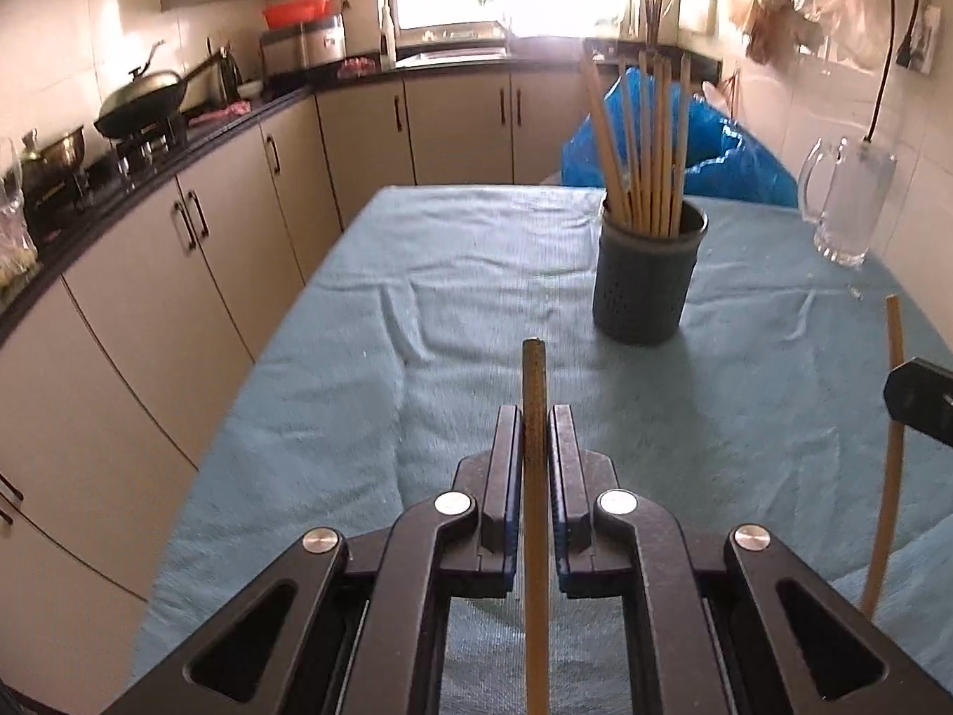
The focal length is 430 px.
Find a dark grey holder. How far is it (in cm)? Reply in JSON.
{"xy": [645, 287], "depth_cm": 30.1}
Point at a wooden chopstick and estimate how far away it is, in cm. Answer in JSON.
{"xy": [534, 378], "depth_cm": 12.3}
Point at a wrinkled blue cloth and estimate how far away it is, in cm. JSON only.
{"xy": [413, 357], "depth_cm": 32.1}
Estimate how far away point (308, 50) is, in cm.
115.2
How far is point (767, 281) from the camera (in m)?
0.408
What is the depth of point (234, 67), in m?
1.194
